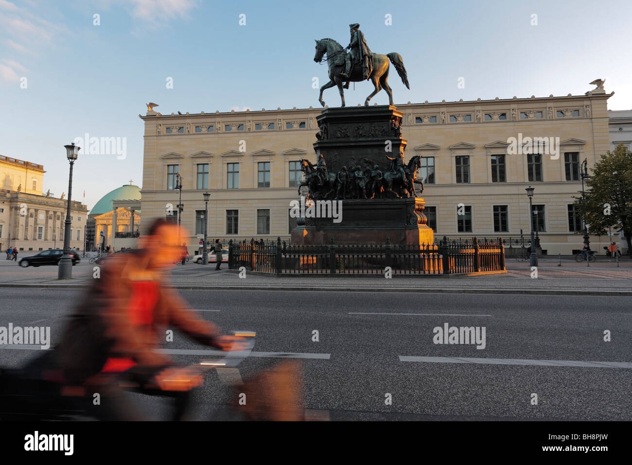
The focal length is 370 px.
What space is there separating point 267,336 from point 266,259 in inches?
474

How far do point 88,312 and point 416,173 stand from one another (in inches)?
711

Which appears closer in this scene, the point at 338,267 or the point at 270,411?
the point at 270,411

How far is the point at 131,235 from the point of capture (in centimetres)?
6631

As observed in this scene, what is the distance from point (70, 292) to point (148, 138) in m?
45.3

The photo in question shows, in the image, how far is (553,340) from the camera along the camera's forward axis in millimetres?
5844

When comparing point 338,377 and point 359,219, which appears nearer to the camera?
point 338,377

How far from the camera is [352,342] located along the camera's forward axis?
18.8 feet

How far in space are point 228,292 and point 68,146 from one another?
12192 millimetres

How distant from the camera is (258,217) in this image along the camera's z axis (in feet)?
164

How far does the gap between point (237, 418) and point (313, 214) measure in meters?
16.4

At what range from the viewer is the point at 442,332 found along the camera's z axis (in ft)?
20.7

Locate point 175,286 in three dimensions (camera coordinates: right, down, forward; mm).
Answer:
(-5207, 1987, 13648)

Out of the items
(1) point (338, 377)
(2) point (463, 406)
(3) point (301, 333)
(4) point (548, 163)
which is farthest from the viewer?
(4) point (548, 163)

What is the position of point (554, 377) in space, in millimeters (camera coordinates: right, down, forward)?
(2707, 1639, 4180)

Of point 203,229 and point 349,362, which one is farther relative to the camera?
point 203,229

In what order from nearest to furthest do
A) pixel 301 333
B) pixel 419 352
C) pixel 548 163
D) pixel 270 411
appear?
1. pixel 270 411
2. pixel 419 352
3. pixel 301 333
4. pixel 548 163

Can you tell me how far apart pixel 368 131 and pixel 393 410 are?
691 inches

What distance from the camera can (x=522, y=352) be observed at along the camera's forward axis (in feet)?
16.9

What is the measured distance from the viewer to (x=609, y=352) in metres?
5.14

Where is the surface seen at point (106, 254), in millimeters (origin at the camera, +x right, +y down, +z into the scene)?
(-29162, 3014, 51406)

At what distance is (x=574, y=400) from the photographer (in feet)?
11.7

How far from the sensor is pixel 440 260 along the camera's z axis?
16922mm
